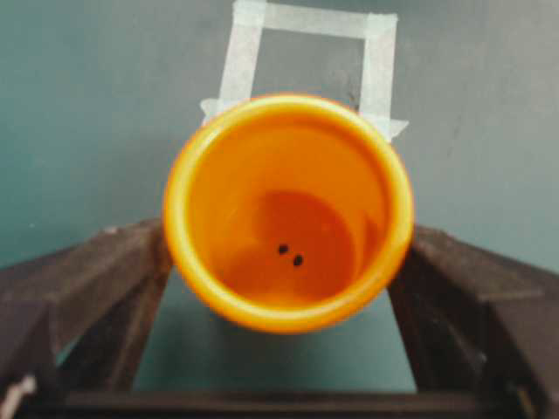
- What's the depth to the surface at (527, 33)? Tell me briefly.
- Relative to the camera, the surface at (527, 33) sits at a depth of 21.4 centimetres.
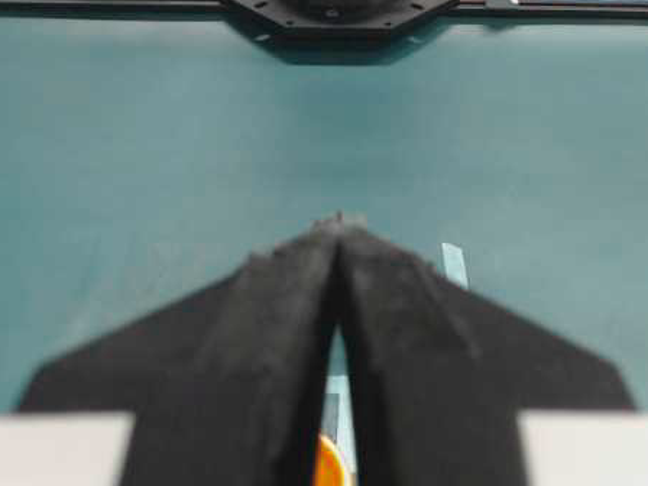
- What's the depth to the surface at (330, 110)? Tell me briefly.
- Relative to the camera, the surface at (330, 110) sits at a depth of 70.5 centimetres.
